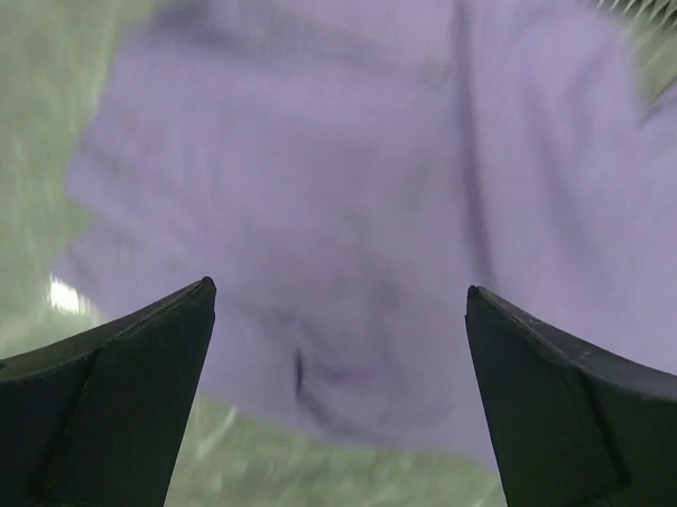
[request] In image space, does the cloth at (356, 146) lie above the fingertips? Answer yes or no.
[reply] yes
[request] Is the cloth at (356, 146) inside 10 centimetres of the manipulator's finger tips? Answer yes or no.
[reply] no
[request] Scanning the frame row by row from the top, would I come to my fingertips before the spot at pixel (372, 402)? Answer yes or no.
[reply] yes
